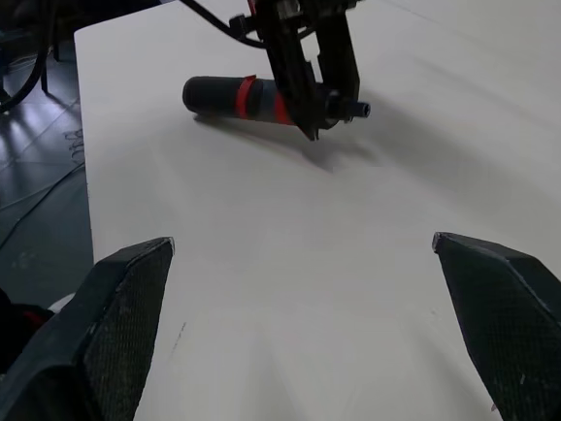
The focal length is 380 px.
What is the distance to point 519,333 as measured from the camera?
0.070 meters

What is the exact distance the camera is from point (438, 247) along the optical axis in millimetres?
104

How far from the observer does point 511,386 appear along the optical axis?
7.2 centimetres

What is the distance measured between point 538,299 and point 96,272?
8.0 cm

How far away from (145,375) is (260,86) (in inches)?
10.38

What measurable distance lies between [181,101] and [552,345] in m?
0.400

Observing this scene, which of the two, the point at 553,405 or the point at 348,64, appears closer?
the point at 553,405

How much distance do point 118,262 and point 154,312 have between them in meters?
0.017

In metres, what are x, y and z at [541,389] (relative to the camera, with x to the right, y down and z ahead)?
(0.044, 0.030, 0.065)

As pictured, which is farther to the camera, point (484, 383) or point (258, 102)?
point (258, 102)

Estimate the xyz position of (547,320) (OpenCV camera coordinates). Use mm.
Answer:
(44, 18, 64)

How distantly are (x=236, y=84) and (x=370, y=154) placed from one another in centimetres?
12.5

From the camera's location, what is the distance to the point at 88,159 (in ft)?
1.159

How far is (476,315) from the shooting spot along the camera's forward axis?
8.4cm

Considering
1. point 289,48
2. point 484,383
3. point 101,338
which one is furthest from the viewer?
point 289,48

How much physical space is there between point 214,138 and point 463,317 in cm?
29.6

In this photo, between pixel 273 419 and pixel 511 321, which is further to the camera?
pixel 273 419

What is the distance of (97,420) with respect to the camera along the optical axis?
0.059 meters

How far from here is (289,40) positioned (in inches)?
9.56

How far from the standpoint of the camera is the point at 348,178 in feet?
0.938

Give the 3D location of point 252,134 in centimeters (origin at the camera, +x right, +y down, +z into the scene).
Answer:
(-2.5, -6.9, 34.5)

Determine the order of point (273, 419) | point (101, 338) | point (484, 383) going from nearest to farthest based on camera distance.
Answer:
point (101, 338) → point (484, 383) → point (273, 419)

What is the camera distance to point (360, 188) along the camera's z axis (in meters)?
0.276
